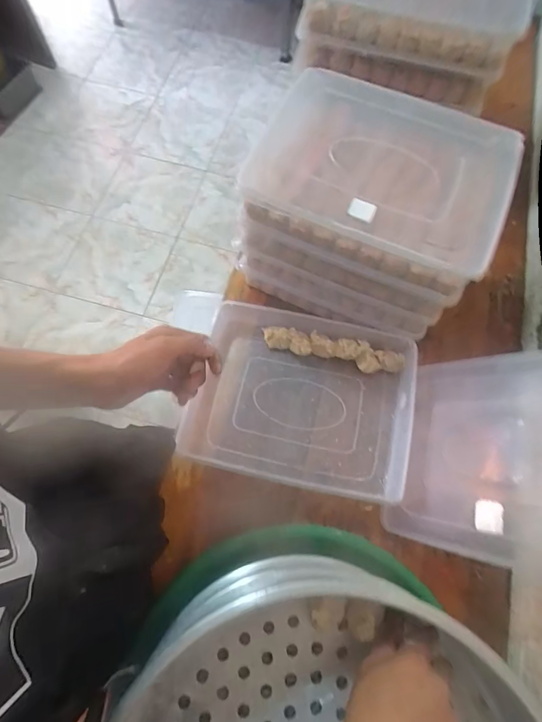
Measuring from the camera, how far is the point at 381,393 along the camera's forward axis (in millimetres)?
710

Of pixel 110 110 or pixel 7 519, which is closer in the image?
pixel 7 519

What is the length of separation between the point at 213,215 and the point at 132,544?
1.562 metres

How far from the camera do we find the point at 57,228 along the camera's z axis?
5.943ft

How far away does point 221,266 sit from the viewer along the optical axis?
1673 millimetres

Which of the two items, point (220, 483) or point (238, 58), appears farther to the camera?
point (238, 58)

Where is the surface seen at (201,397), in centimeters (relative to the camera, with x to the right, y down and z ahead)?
(-12.6, 6.6, 70.8)

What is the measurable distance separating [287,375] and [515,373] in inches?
14.04

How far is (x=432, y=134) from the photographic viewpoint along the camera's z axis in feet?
1.987

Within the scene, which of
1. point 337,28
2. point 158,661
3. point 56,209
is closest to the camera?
point 158,661

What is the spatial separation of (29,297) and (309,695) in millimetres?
1697

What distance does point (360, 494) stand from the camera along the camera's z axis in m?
0.601

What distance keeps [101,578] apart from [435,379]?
0.562 m

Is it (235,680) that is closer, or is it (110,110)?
(235,680)

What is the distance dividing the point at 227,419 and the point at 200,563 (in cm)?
22.7

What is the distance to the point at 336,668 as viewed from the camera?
1.395ft

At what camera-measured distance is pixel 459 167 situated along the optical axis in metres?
0.583

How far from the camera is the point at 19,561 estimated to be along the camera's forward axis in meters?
0.255

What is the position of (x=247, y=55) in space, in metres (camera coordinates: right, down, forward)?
(-0.120, -1.582, 2.037)

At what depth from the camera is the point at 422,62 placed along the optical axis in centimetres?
64.2

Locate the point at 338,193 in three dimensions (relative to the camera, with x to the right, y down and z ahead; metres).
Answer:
(0.097, -0.240, 0.565)

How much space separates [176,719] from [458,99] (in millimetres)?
1005

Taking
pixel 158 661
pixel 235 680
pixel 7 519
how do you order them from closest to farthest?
pixel 7 519 → pixel 158 661 → pixel 235 680
